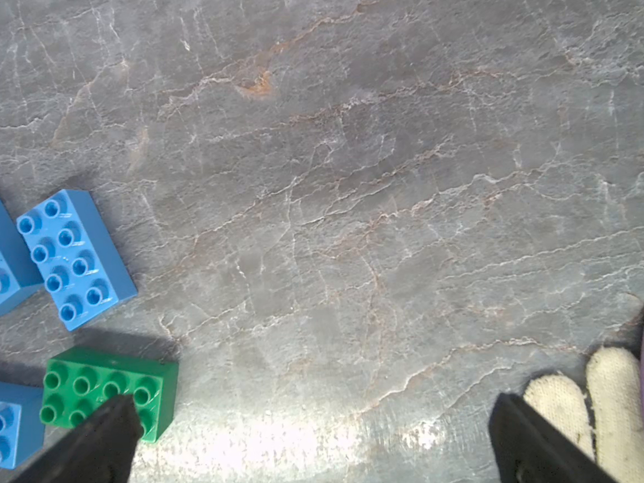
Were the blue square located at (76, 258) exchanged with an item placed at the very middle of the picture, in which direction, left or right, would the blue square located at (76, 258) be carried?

Right.

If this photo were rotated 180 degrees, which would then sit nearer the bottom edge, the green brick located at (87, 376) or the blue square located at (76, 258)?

The blue square.

